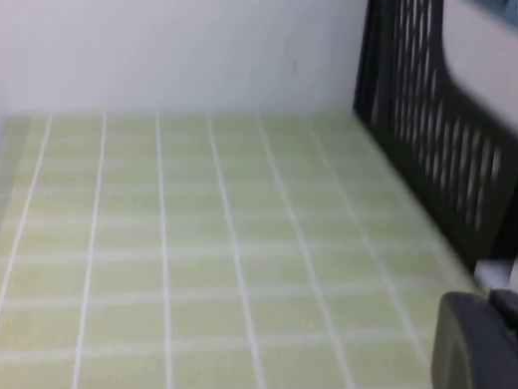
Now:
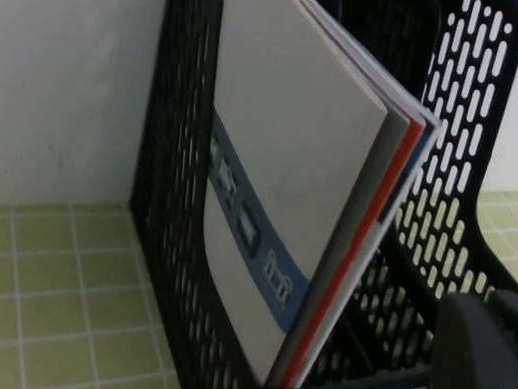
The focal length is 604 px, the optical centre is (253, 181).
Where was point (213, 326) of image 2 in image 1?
[464, 124]
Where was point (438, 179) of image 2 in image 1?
out of view
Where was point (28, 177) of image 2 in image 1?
[267, 81]
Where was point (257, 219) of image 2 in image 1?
out of view
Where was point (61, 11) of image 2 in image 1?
out of view
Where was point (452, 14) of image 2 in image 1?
out of view
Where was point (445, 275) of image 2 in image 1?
out of view
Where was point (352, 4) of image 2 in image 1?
out of view
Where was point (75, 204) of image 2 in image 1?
[305, 112]
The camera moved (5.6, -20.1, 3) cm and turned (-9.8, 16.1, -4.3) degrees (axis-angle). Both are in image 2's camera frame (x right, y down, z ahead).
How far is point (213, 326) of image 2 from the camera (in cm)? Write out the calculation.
In image 1: (464, 124)
Lens distortion: small
Corrected for the turn = (464, 124) rotated by (9.8, -16.1, 4.3) degrees = (297, 32)
Parallax in y = 32 − 326 = -294 px
Pixels from centre = 32 − 181 = -149 px
Depth = (focal length × move down − pixels from centre × move ahead) ÷ parallax = (604 × (-20.1) − (-149) × 3) ÷ (-294) = (-12140.4 − (-447)) ÷ (-294) = -11693.4 ÷ (-294) = 39.8 cm
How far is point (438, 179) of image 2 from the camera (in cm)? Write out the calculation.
In image 1: out of view, so can't triangulate
Estimated depth ≈ 53.1 cm
